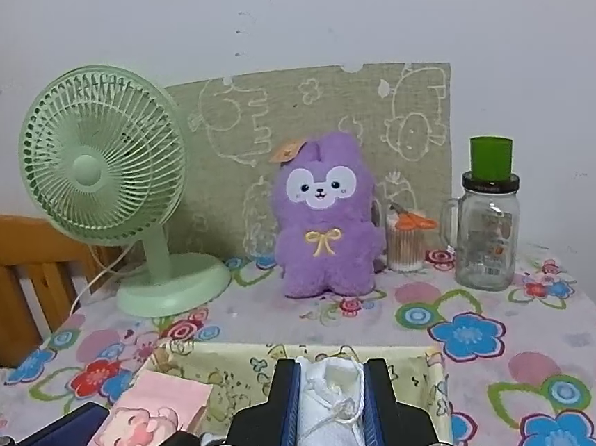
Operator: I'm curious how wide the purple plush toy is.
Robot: 11.9 cm
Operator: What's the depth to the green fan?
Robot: 39.5 cm
